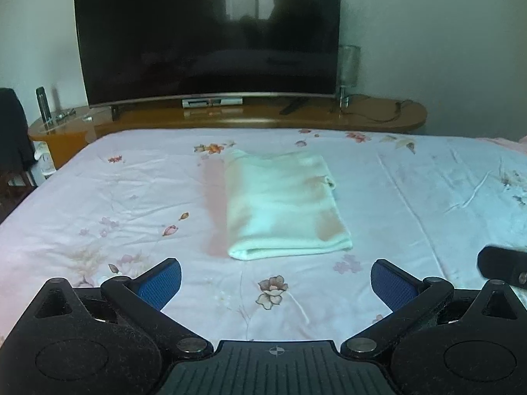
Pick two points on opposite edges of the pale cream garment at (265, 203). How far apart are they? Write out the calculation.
Actual size ≈ 18.3 cm
Endpoints: (226, 206), (335, 200)
Size in pixels = √((335 − 226)² + (206 − 200)²) = 109 px
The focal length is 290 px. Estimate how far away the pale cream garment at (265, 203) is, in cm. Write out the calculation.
Depth = focal length × actual size / size in pixels = 290 × 18.3 / 109 = 48.7 cm
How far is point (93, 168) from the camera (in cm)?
62.0
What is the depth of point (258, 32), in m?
1.063
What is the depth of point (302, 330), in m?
0.314
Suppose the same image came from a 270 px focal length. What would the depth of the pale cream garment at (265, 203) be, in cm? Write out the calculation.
Depth = focal length × actual size / size in pixels = 270 × 18.3 / 109 = 45.3 cm
